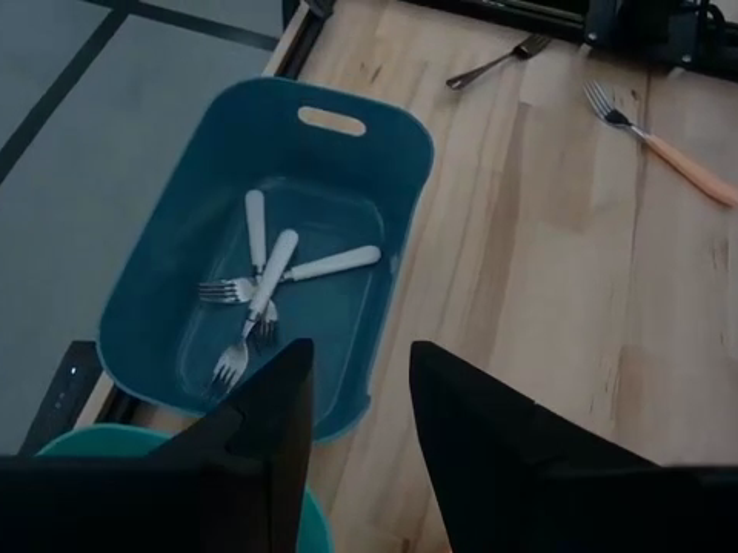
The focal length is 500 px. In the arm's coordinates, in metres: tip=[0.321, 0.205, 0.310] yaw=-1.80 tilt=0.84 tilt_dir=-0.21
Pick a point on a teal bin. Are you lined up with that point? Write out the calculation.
Teal bin: at (105, 440)
Where the gripper would land if lowered straight down: (350, 496)
Gap right in the image ≈ -0.151 m
Gap up in the image ≈ 0.022 m
Image right, in the arm's axes = (cos(yaw), sin(yaw)) = (cos(-1.80), sin(-1.80)) = (-0.227, -0.974)
Image up, in the arm's axes = (-sin(yaw), cos(yaw)) = (0.974, -0.227)
Move = gap right × image right + gap up × image up = -0.151 × (-0.227, -0.974) + 0.022 × (0.974, -0.227) = (0.056, 0.142) m
New position = tip + move = (0.321, 0.205) + (0.056, 0.142) = (0.377, 0.347) m
Length of the move = √(0.056² + 0.142²) = 0.153 m
Lined up (within 0.02 m)? 0.153 ≥ 0.02, so no
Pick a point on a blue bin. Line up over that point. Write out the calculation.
Blue bin: at (342, 182)
Where the gripper would land if lowered straight down: (350, 496)
Gap right in the image ≈ -0.001 m
Gap up in the image ≈ 0.286 m
Image right, in the arm's axes = (cos(yaw), sin(yaw)) = (cos(-1.80), sin(-1.80)) = (-0.227, -0.974)
Image up, in the arm's axes = (-sin(yaw), cos(yaw)) = (0.974, -0.227)
Move = gap right × image right + gap up × image up = -0.001 × (-0.227, -0.974) + 0.286 × (0.974, -0.227) = (0.279, -0.064) m
New position = tip + move = (0.321, 0.205) + (0.279, -0.064) = (0.600, 0.141) m
Length of the move = √(0.279² + (-0.064)²) = 0.286 m
Lined up already (within 0.02 m)? 0.286 ≥ 0.02, so no
